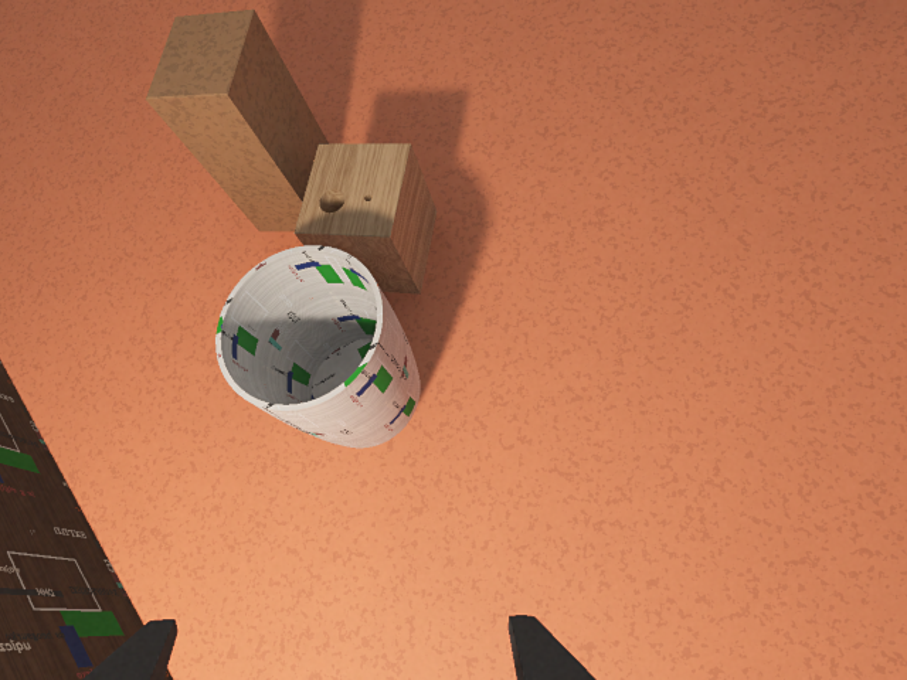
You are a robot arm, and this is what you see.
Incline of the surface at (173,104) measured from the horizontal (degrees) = 88
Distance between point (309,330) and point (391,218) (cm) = 9
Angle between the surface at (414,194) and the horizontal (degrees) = 90
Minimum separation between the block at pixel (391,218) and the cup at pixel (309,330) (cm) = 3
